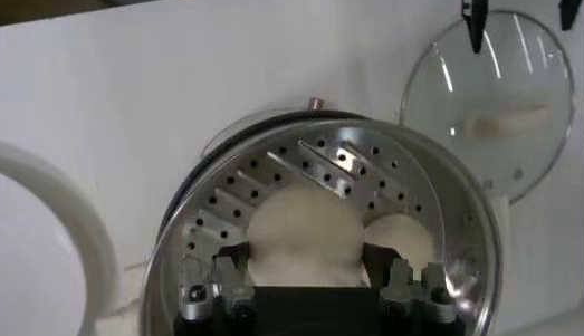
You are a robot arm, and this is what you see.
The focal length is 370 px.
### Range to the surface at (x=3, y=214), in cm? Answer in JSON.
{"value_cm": 40.4}

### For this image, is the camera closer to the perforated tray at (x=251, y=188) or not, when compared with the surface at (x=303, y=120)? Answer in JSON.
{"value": false}

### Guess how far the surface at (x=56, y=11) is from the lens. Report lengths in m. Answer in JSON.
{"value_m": 0.998}

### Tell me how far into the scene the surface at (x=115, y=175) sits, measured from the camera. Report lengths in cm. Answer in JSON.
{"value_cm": 43.2}

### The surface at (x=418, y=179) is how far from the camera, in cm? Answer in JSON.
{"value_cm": 36.1}

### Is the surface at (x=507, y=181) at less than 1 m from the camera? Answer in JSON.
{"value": true}

